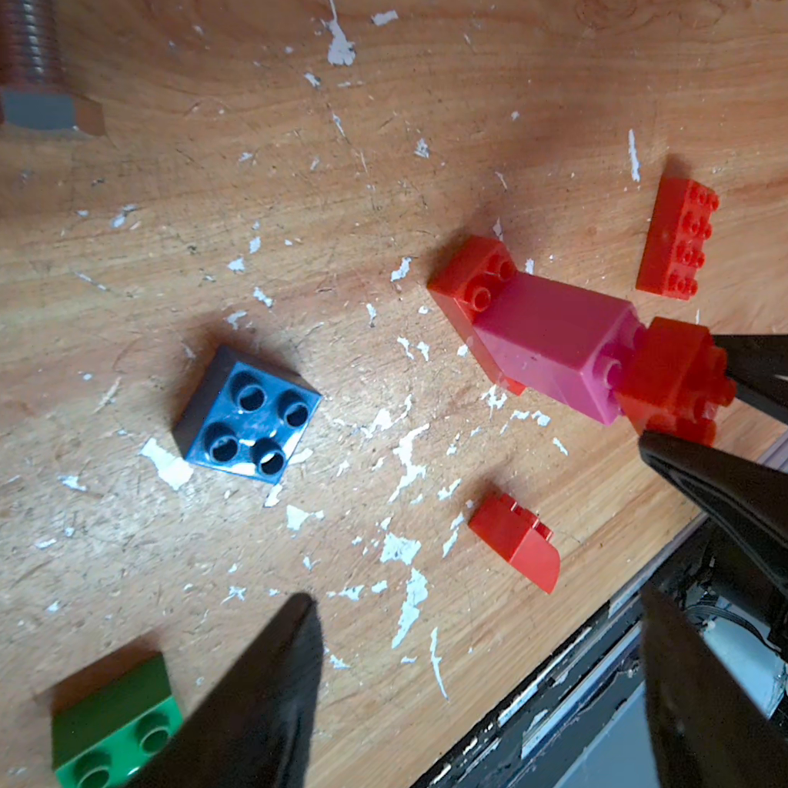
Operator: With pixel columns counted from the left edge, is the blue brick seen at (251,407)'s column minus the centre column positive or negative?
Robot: negative
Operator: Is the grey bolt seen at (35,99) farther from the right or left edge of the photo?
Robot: right
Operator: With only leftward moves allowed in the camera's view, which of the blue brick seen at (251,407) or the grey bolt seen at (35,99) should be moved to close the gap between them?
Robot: the blue brick
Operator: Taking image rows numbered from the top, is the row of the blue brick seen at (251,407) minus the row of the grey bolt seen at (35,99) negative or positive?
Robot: positive
